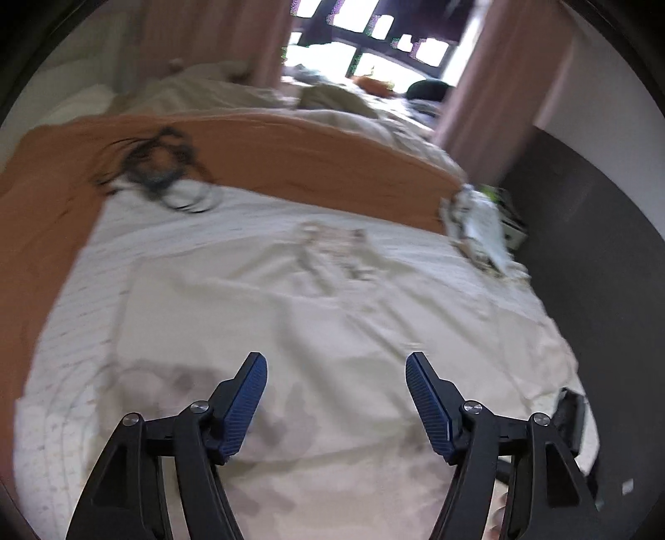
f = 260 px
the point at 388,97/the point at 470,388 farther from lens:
the point at 388,97
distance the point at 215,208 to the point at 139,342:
12.2 in
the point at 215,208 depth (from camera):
17.9 in
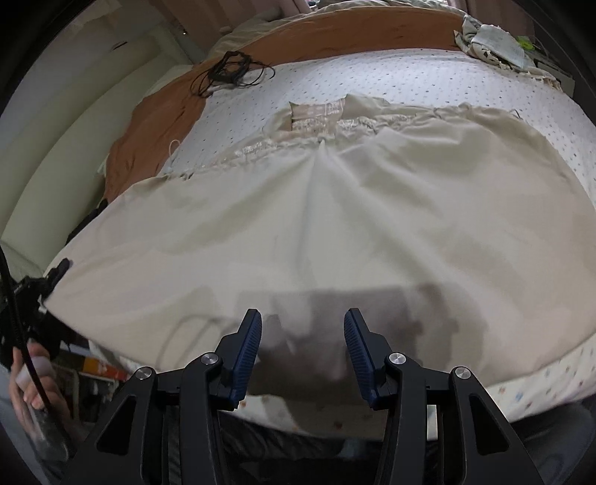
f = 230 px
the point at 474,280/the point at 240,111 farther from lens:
the point at 240,111
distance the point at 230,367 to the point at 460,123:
14.2 in
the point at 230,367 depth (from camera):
2.9 in
